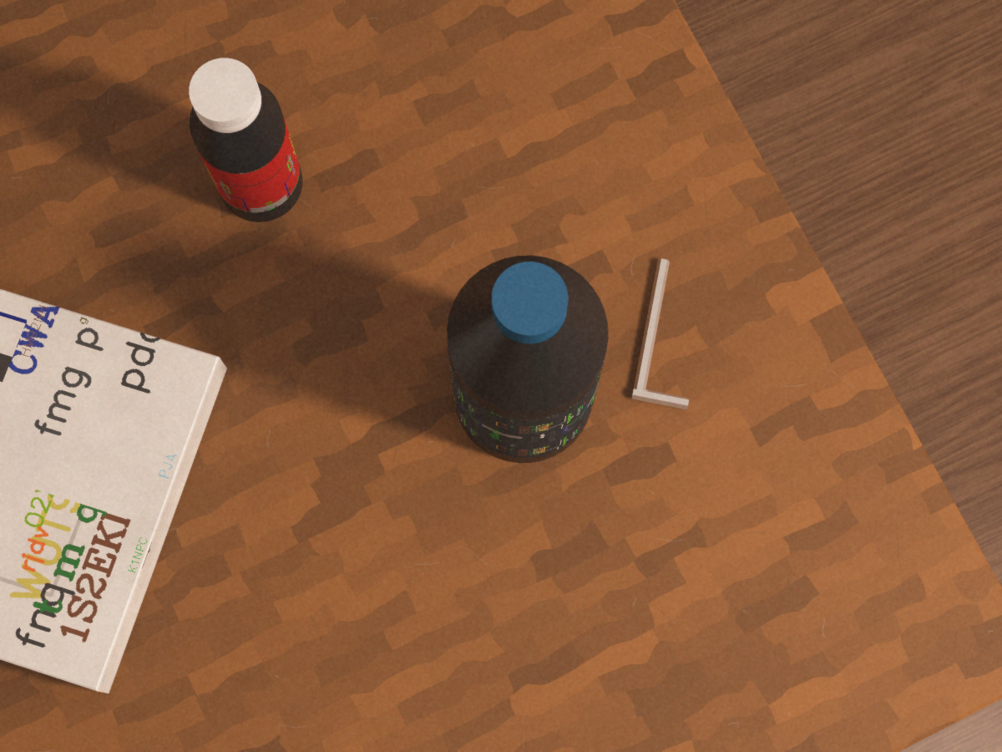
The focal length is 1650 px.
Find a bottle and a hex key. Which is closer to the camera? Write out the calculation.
Bottle: pixel (525, 357), depth ≈ 66.5 cm
Hex key: pixel (650, 343), depth ≈ 81.1 cm
Compare the depths: 66.5 < 81.1
Closer: bottle
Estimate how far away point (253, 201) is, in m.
0.801
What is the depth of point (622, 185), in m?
0.836
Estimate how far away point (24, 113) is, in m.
0.844
